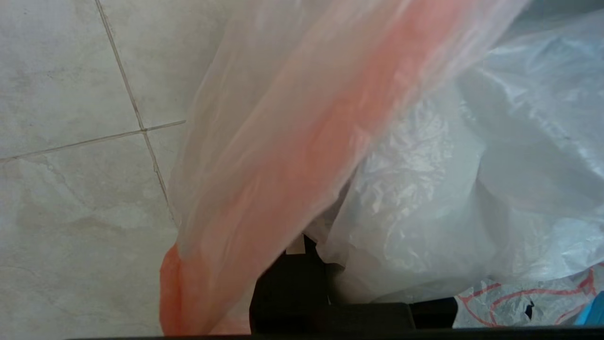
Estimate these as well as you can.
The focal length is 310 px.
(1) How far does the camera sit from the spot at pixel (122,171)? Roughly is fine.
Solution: That's 13 inches.
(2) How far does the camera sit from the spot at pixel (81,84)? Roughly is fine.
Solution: That's 11 inches.
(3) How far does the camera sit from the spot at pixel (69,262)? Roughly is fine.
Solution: That's 13 inches.
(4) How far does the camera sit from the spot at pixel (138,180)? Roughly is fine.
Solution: That's 13 inches.
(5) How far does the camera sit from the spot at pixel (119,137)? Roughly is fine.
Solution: That's 12 inches.
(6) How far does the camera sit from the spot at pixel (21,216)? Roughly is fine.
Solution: That's 12 inches.
